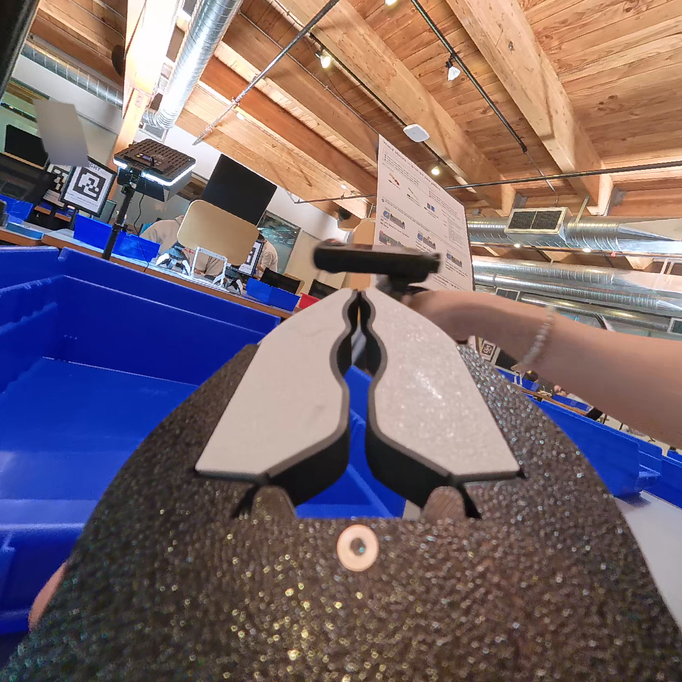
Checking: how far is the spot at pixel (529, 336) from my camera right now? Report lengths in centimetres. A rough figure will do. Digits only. 29
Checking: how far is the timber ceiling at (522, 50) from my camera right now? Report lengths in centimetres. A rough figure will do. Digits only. 238
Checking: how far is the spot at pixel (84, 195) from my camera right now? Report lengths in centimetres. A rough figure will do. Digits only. 204
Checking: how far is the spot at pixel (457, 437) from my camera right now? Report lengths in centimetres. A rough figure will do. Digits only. 7
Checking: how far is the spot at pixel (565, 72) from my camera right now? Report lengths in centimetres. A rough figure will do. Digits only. 261
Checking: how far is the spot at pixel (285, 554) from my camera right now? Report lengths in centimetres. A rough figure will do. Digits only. 5
